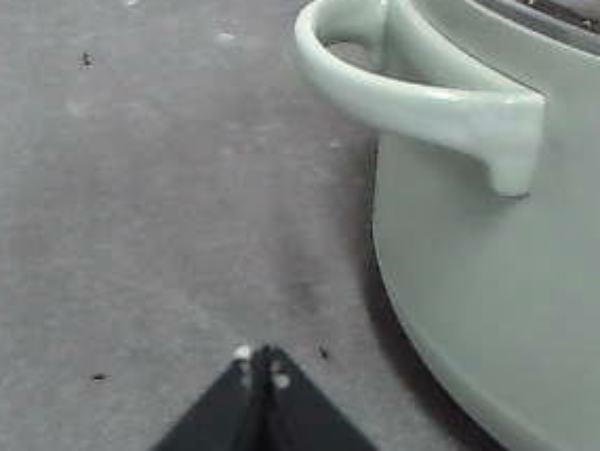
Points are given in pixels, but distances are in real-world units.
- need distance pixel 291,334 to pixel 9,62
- roughly 10.3 inches
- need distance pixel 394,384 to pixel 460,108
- roughly 5.1 inches
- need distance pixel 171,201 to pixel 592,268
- roughly 8.5 inches
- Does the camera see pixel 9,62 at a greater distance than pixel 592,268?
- yep
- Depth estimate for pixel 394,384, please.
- roughly 12.0 inches
